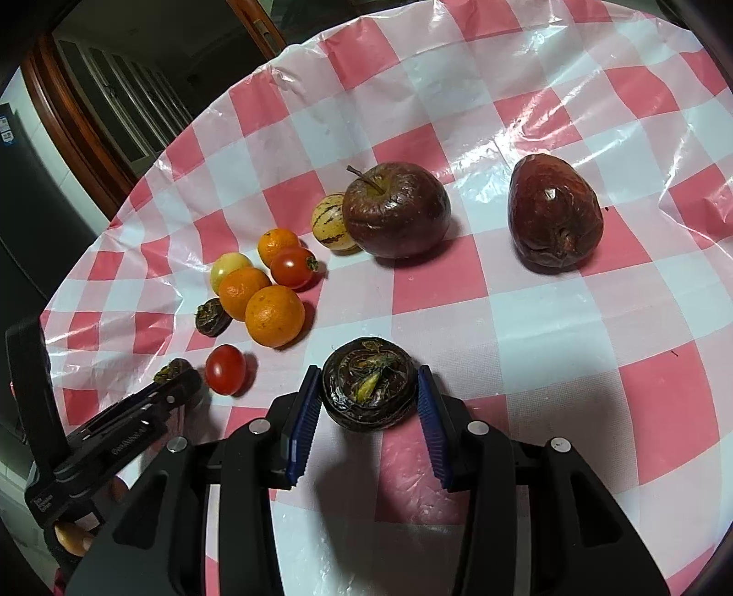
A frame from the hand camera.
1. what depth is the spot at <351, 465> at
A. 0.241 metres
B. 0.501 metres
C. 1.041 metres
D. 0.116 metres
D
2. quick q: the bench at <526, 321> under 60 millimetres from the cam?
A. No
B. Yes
A
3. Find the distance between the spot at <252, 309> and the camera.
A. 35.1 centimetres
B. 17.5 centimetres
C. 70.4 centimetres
B
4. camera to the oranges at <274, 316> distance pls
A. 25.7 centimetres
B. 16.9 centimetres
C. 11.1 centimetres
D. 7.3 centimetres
B
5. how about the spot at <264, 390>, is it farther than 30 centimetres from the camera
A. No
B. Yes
A
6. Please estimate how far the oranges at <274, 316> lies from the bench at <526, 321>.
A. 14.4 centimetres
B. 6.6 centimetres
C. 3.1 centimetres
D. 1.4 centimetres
A
